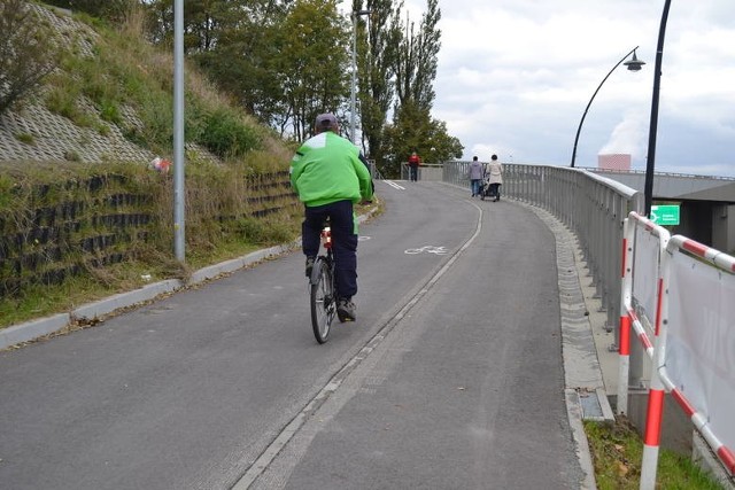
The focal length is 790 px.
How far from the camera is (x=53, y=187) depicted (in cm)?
870

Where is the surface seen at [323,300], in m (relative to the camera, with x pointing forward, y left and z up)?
(7.26, 0.40, -0.50)

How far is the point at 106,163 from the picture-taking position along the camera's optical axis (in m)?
11.2

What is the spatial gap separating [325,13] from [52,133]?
31.3m

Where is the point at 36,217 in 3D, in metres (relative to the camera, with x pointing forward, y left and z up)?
(8.30, 3.47, 0.29)

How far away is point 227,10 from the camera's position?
126 feet

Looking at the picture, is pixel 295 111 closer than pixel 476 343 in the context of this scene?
No

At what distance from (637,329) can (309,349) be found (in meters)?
3.01

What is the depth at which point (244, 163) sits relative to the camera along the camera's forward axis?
16.6 meters

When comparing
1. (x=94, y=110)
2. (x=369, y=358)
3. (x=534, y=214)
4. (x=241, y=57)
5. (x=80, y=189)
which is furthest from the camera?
(x=241, y=57)

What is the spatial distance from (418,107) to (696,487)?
63.6 meters

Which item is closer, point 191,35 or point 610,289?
point 610,289

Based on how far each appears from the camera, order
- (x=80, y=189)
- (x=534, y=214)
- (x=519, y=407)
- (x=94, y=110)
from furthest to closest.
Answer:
1. (x=534, y=214)
2. (x=94, y=110)
3. (x=80, y=189)
4. (x=519, y=407)

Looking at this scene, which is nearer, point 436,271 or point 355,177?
point 355,177

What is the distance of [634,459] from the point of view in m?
4.77

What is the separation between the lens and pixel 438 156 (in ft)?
240

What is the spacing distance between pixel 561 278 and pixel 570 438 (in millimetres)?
6853

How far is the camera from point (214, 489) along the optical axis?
4.10 metres

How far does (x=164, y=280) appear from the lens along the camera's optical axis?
10.1 meters

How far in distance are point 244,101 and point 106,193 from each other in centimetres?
3117

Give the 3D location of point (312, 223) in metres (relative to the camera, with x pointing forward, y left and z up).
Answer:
(7.33, 0.50, 0.20)

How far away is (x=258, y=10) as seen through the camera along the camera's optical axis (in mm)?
41375

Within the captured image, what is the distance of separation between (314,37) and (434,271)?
34.2 m
